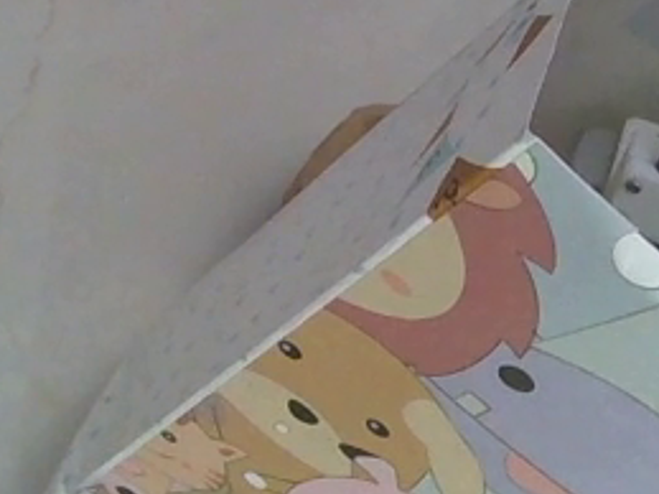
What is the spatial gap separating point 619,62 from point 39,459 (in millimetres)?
228

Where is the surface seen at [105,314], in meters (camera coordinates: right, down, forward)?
(-0.083, 0.024, 0.380)

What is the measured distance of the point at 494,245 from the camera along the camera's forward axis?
15.5cm

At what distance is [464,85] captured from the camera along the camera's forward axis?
0.20 metres

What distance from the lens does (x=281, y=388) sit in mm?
206

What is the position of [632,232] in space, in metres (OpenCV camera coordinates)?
(0.043, -0.002, 0.141)

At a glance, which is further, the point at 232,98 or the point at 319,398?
the point at 232,98

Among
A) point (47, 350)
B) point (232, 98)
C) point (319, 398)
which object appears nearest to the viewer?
point (319, 398)

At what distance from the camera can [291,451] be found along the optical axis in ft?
0.72

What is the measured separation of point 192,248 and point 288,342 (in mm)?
222

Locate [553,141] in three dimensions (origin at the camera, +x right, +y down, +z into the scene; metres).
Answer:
(0.060, -0.029, 0.265)

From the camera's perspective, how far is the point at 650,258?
0.464 feet

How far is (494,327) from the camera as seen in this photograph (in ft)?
0.54

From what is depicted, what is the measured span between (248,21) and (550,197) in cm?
36.1

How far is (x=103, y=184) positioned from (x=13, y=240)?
0.04 meters

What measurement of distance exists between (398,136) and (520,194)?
85mm

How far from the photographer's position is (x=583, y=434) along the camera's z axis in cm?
17.0

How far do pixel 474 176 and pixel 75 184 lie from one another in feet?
0.90

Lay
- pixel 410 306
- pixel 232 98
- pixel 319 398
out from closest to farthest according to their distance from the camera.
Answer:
pixel 410 306
pixel 319 398
pixel 232 98

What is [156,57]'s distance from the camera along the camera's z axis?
0.45m

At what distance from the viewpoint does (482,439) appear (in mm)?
183

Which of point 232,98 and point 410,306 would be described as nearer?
point 410,306
